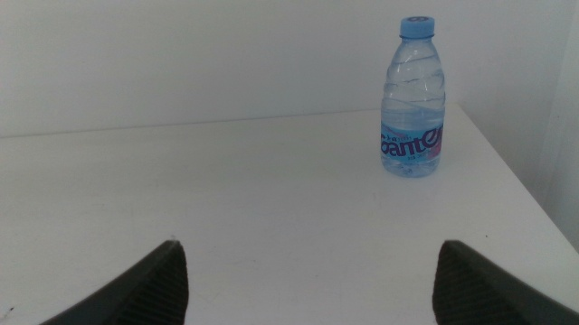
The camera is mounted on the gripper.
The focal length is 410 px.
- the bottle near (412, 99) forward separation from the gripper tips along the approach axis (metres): 0.304
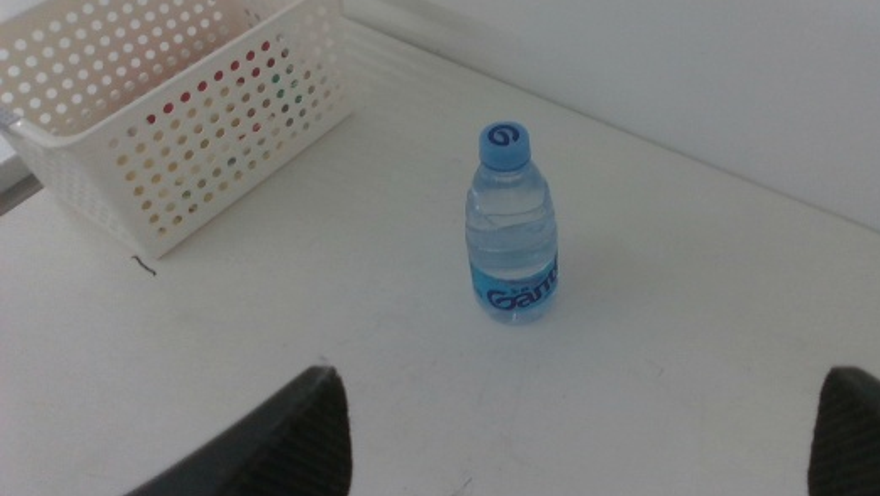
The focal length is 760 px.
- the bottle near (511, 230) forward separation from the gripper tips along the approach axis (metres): 0.367
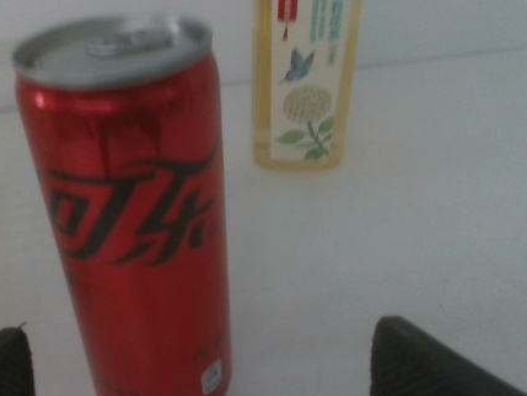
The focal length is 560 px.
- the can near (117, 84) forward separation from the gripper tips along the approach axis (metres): 0.030
